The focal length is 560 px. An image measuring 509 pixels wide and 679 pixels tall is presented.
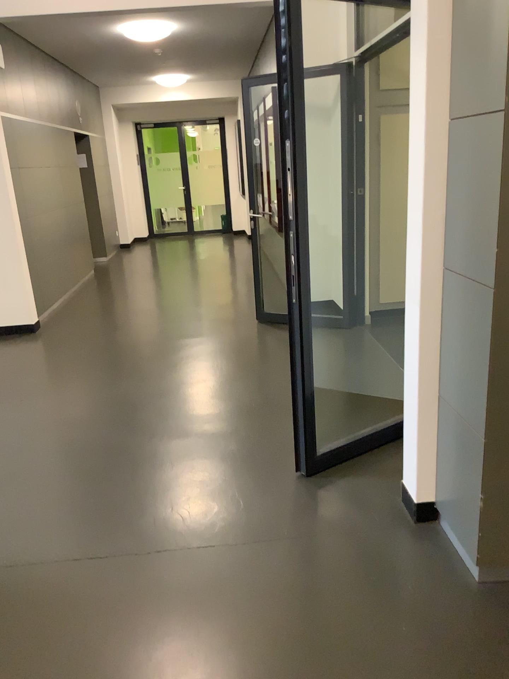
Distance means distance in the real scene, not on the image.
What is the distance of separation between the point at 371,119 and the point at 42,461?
102 inches

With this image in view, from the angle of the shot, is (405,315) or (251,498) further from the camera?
(251,498)

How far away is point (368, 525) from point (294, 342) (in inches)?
33.5

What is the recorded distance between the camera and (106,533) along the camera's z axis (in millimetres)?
2463

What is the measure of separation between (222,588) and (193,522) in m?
0.44

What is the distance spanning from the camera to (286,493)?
268 centimetres

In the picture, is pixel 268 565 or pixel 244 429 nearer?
pixel 268 565

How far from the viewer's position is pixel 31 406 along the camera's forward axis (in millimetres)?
3920

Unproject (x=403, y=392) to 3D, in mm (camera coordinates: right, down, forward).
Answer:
(612, 247, 2307)

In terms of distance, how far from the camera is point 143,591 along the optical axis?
6.91 ft

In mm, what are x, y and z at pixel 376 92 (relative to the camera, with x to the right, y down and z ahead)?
(646, -1254, 2959)

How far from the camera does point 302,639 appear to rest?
1.85 m

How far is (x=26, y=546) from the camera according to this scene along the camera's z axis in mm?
2414

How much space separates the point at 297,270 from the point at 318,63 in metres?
1.38

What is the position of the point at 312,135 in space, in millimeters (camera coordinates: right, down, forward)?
(487, -1610, 4617)

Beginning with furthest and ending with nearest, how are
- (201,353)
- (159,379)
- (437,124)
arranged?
(201,353) → (159,379) → (437,124)

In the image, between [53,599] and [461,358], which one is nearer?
[461,358]

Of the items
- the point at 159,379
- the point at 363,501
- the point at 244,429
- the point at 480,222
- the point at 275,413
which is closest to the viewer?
the point at 480,222

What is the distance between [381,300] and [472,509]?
1.49 metres

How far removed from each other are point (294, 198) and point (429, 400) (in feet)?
3.28

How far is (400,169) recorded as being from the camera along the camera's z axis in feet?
9.66

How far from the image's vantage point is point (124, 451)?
317 cm

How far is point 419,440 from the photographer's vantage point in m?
2.30
